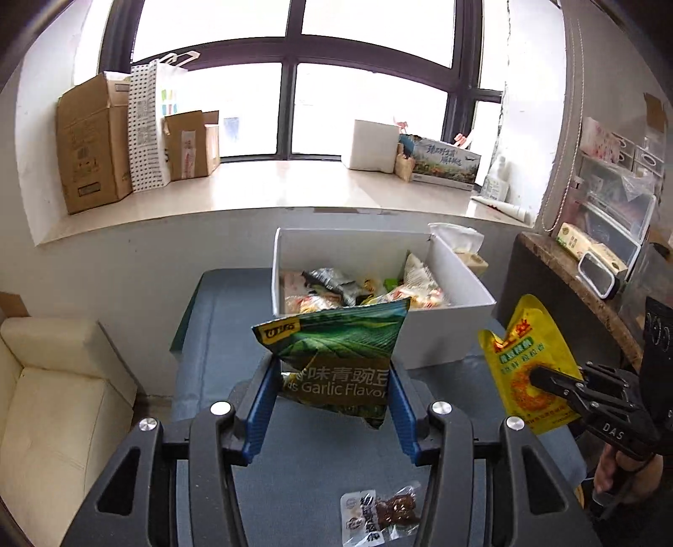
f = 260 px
> Compare the depth of pixel <496, 288> and pixel <368, 362>. Which is farther?
pixel <496, 288>
> Depth-wise, which is further back, pixel <219, 346> or pixel <494, 292>?
pixel <494, 292>
> How far away does pixel <148, 198> sit from the point where this was shot in m? Leave out the unit.
0.505
> What depth would a depth sensor at the camera report for pixel <448, 182> in m? Leave out the unit.
0.807
> Find the distance between pixel <466, 403> and the camera. Report lengths in m. Leave out the unit.
0.308
> Pixel <448, 182> from pixel <466, 403>, distance in m? Leave out the unit.
0.778
